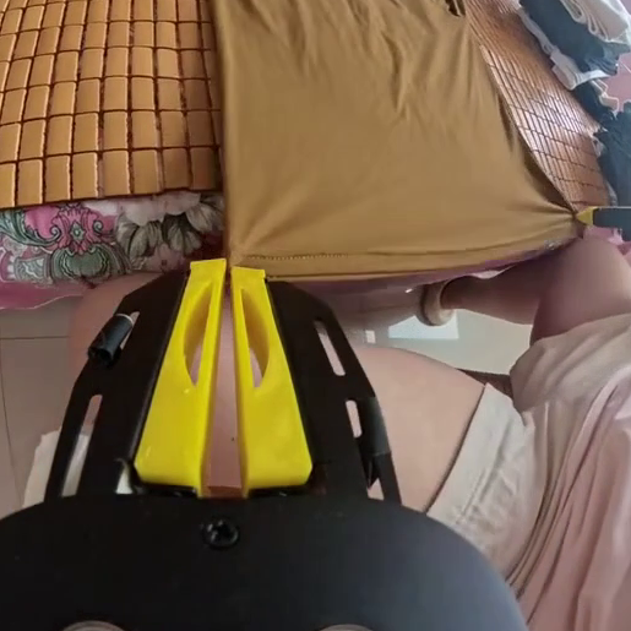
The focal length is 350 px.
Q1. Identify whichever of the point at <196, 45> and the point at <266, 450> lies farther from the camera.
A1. The point at <196, 45>.

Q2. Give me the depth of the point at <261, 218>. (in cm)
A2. Approximately 29.3 centimetres.

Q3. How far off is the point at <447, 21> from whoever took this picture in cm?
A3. Approximately 45.9 centimetres.

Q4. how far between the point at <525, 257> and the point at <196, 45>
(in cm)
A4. Approximately 61.2 centimetres.

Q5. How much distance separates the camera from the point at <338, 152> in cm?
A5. Approximately 32.9 centimetres.

